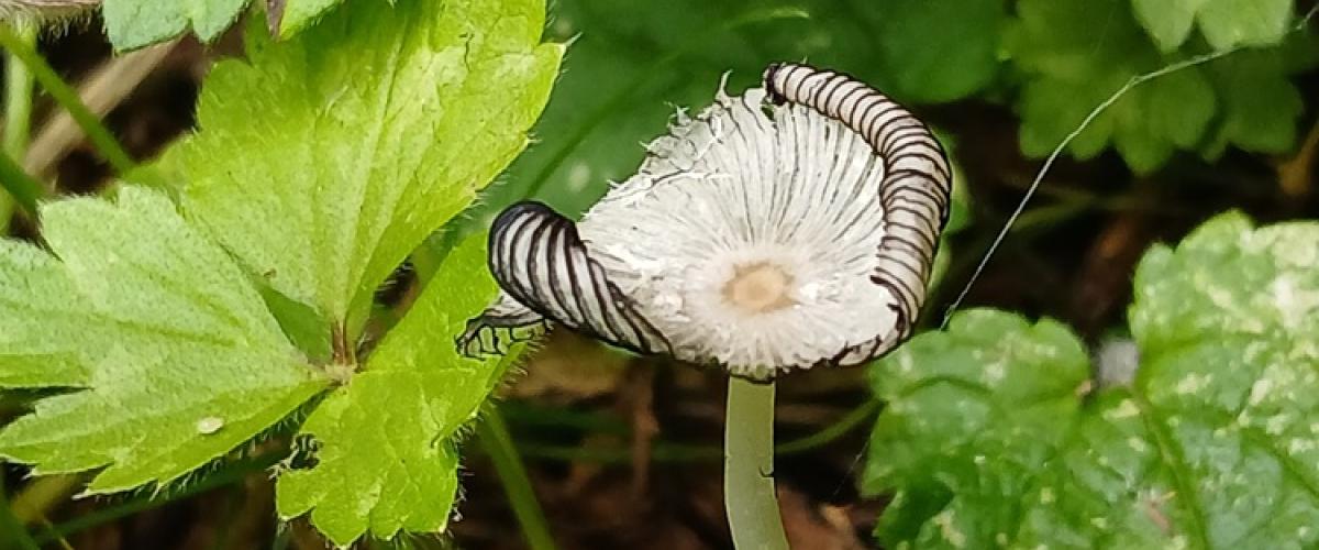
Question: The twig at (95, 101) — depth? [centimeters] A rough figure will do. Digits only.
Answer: 26

